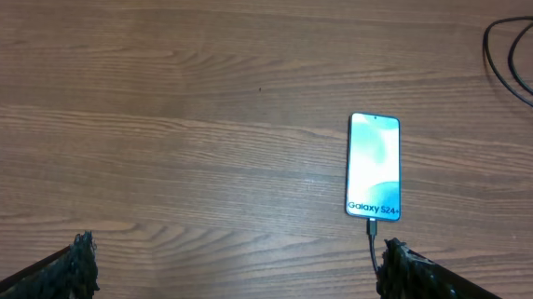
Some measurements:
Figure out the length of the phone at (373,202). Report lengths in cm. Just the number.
15.6

